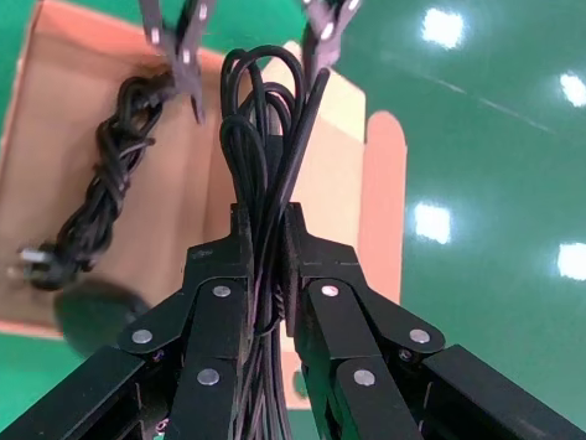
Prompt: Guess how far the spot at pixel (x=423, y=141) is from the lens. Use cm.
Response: Around 62.4 cm.

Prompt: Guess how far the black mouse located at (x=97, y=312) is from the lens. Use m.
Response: Around 0.395 m.

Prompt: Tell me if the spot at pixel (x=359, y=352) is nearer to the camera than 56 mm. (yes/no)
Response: No.

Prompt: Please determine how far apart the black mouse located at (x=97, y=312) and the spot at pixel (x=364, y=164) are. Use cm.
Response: Around 30.8 cm.

